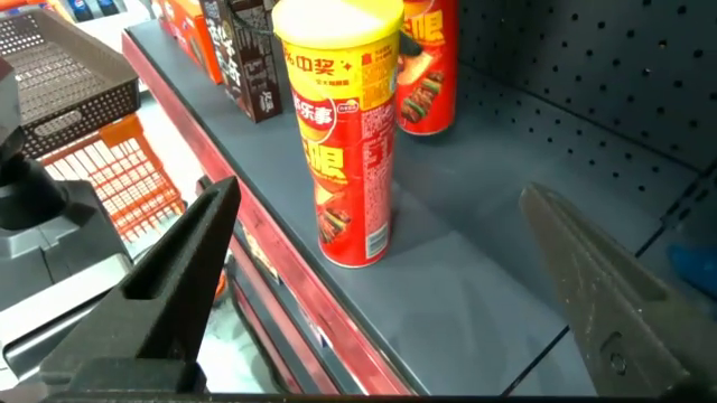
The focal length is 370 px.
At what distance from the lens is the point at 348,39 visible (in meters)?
0.191

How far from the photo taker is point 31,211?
1.583 feet

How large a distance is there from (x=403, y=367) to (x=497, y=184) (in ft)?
0.717

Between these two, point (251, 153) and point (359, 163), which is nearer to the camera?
point (359, 163)

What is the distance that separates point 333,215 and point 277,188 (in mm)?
140

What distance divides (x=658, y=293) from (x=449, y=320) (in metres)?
0.230

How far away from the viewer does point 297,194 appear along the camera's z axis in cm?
40.7

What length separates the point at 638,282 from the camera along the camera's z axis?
0.081 m

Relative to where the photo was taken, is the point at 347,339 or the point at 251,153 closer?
the point at 347,339

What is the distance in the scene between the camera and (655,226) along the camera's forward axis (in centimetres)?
34.9

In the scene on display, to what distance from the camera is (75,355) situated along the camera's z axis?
64mm

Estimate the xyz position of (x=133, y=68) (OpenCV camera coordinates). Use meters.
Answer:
(-0.425, -0.252, 0.682)

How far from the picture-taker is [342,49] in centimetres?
19.5

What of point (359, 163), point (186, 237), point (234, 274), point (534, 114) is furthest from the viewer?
point (234, 274)

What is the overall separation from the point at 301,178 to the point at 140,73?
0.452m

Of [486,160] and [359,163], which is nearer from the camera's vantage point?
[359,163]

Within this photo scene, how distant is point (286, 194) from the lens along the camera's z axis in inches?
15.99

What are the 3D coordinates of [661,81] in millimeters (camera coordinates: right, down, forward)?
(259, -105, 316)

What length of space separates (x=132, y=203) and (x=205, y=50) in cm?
75.9

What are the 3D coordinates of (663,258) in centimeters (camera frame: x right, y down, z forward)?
(27.2, 5.0, 32.9)

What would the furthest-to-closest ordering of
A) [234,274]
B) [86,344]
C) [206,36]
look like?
[234,274]
[206,36]
[86,344]

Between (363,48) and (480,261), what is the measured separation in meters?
0.220

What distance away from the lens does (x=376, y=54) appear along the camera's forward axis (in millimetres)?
199
